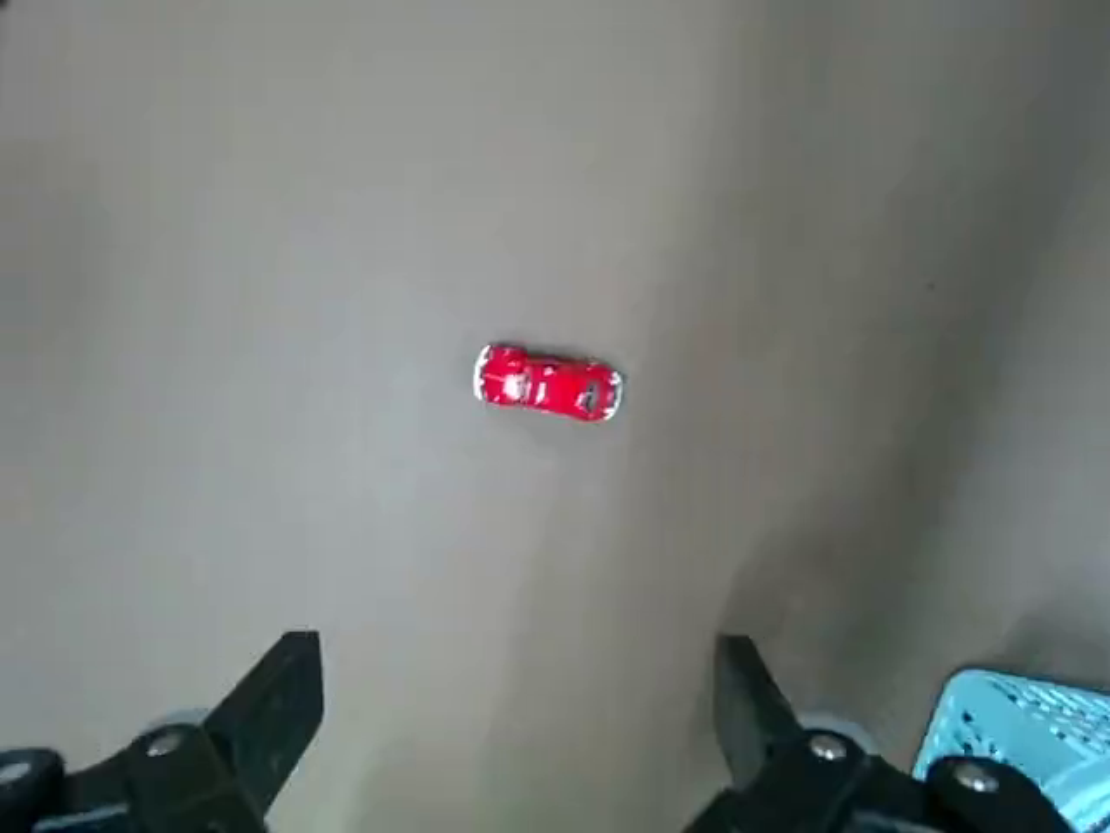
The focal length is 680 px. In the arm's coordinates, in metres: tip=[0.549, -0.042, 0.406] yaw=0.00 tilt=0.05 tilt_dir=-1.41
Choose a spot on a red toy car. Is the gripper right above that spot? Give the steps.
Red toy car: at (580, 389)
Spot straight below the gripper: (552, 407)
Error right in the picture ≈ 0.022 m
Error up in the picture ≈ 0.015 m
Picture right, in the arm's axes = (cos(yaw), sin(yaw)) = (cos(0.00), sin(0.00)) = (1.000, 0.000)
Picture up, in the arm's axes = (-sin(yaw), cos(yaw)) = (0.000, 1.000)
Move = error right × picture right + error up × picture up = 0.022 × (1.000, 0.000) + 0.015 × (0.000, 1.000) = (0.022, 0.015) m
New position = tip + move = (0.549, -0.042) + (0.022, 0.015) = (0.571, -0.027) m
Distance to move = √(0.022² + 0.015²) = 0.027 m
Lined up (within 0.02 m)? 0.027 ≥ 0.02, so no
